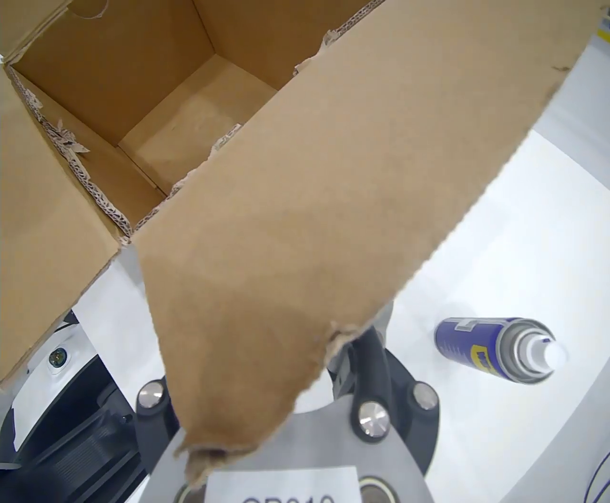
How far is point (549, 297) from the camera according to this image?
22.6 centimetres

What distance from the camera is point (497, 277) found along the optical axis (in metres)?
0.237

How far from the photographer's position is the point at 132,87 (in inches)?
11.94

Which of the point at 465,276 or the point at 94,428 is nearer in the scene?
the point at 465,276

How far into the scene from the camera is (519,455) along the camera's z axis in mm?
200

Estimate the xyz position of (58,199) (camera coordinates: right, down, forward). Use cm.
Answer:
(-13.9, -3.2, 12.6)

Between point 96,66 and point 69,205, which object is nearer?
point 69,205

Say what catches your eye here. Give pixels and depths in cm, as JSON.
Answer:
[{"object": "blue spray can", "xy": [496, 349], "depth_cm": 14.8}]

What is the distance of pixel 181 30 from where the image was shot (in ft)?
0.972

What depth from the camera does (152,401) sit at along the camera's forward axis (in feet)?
0.228

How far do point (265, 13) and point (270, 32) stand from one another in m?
0.020

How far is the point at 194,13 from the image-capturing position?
0.292 metres

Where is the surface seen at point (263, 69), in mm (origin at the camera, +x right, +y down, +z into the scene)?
(-48, -253, 302)

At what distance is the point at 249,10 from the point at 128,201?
0.797 ft

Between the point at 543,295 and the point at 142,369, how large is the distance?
45.3 cm

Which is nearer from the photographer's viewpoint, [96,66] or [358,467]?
[358,467]

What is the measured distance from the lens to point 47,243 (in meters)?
0.119

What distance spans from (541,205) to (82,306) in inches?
22.88
